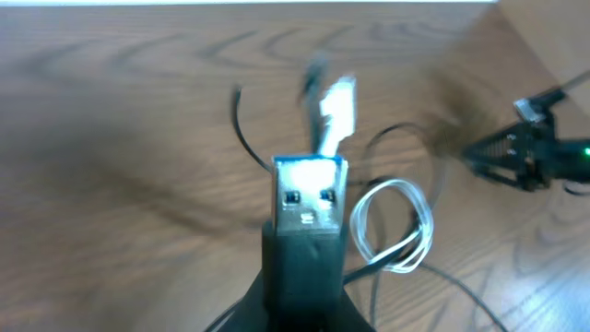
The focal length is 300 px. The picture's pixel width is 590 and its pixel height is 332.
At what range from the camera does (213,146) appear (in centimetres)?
36.0

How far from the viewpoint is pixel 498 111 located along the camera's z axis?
627mm

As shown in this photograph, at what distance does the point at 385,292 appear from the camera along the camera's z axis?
36.0 cm

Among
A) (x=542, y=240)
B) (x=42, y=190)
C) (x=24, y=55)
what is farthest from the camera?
(x=542, y=240)

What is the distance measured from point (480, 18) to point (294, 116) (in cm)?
70.0

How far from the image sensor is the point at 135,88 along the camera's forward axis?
356 millimetres

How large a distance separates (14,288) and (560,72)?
1136 millimetres

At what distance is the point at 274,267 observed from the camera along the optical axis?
70 mm

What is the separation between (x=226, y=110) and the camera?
38.9 centimetres

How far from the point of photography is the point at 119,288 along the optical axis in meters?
0.27

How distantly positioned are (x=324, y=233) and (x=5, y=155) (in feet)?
1.16

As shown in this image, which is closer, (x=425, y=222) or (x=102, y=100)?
(x=102, y=100)

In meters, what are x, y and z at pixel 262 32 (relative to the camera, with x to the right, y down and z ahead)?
(-0.056, -0.212, 0.474)

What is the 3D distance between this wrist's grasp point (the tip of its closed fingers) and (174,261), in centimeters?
23.9

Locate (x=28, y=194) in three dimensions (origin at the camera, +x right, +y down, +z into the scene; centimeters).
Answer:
(-24.9, 2.6, 27.4)

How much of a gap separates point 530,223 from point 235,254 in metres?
0.51

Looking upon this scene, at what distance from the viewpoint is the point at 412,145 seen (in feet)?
1.60

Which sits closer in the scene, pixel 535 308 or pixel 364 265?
pixel 364 265

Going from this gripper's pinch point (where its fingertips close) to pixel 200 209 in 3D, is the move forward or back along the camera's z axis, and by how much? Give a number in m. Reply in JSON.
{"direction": "forward", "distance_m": 0.228}

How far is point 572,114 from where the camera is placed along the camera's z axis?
74.2 centimetres

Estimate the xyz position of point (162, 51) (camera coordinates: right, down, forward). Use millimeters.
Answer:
(-178, -152, 393)

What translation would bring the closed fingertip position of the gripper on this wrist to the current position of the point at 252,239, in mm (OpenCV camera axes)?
(-49, 46, 234)

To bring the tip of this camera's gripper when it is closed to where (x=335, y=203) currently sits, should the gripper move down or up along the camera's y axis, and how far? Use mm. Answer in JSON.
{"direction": "up", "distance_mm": 25}

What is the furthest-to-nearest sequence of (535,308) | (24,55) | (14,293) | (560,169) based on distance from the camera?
(535,308) → (560,169) → (24,55) → (14,293)

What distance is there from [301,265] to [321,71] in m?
0.45

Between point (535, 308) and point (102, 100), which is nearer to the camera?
point (102, 100)

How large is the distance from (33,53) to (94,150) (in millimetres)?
139
